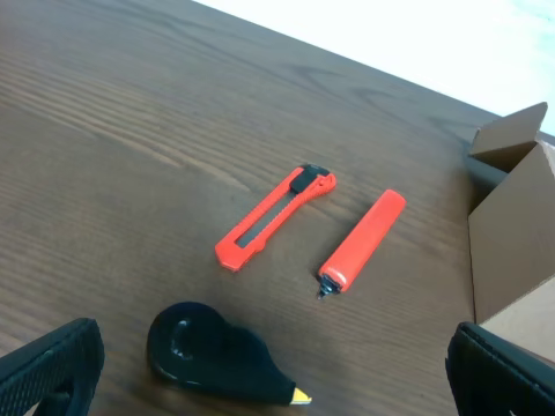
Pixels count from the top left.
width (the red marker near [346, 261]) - 21 mm
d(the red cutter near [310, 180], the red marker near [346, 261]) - 94 mm
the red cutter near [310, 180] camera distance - 326 mm
